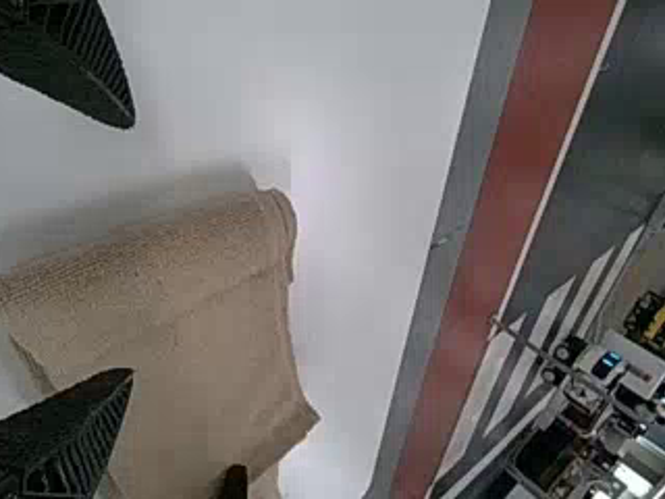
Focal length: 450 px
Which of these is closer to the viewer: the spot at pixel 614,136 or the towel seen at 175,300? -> The towel seen at 175,300
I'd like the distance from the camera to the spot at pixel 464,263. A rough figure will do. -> Approximately 265 centimeters
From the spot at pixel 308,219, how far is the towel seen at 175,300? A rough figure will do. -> Approximately 13 centimeters
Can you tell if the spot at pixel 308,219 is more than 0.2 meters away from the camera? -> Yes
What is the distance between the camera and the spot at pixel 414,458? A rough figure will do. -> Approximately 402 centimeters
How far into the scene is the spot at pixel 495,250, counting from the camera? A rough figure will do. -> Approximately 288 centimeters
